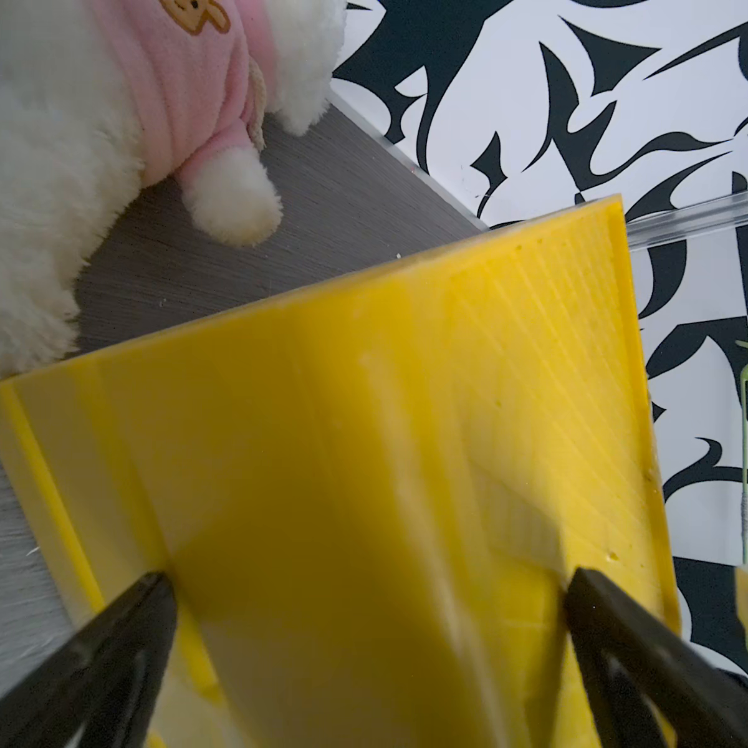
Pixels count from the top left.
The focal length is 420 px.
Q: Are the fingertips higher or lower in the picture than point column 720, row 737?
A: higher
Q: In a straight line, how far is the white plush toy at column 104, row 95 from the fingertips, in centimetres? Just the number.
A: 18.8
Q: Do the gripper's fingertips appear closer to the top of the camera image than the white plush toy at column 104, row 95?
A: no
